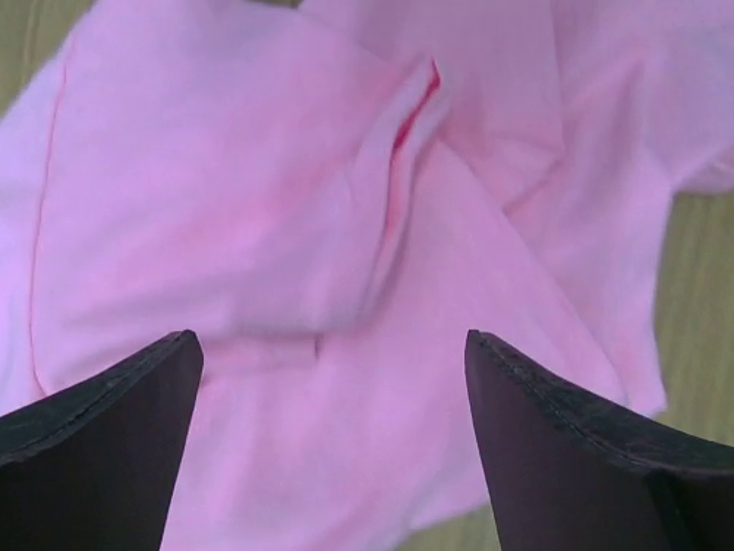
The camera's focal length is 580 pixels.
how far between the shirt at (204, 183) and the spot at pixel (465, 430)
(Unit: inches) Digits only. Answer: 5.9
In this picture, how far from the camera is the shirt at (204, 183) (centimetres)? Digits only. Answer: 23.0
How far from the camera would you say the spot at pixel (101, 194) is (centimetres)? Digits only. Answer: 23.1
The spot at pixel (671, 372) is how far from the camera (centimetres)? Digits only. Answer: 25.6
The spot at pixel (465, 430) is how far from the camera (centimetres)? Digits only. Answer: 24.3
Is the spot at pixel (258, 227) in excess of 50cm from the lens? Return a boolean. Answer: False
